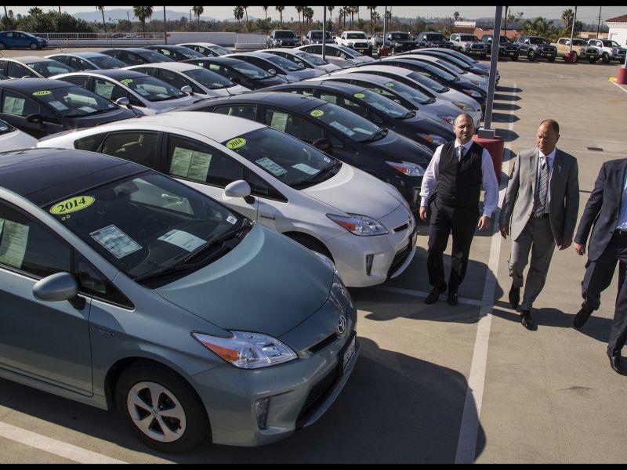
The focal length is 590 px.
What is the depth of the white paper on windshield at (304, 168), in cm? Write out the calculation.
Endpoints: (291, 166), (321, 170)
Real size ≈ 31.2 cm
Size in pixels = √((321 − 291)² + (170 − 166)²) = 30 px
Distance = focal length × real size / size in pixels = 590 × 31.2 / 30 = 613.6 cm
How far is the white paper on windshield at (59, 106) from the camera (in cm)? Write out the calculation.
Endpoints: (48, 101), (68, 109)
Real size ≈ 33.5 cm
Size in pixels = √((68 − 48)² + (109 − 101)²) = 22 px
Distance = focal length × real size / size in pixels = 590 × 33.5 / 22 = 898.4 cm
